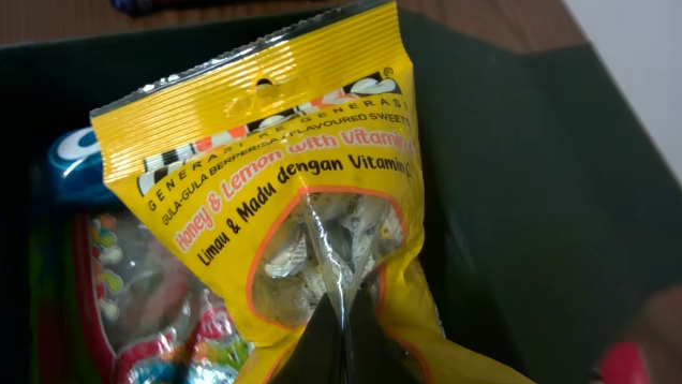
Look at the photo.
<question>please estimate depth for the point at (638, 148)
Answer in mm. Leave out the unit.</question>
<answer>276</answer>
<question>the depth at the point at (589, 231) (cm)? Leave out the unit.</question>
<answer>23.8</answer>
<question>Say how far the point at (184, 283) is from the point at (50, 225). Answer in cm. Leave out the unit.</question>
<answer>6.6</answer>
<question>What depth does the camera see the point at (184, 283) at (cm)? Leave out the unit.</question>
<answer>16.2</answer>
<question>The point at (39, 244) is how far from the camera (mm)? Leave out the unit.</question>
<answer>152</answer>
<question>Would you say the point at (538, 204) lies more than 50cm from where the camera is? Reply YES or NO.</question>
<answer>NO.</answer>
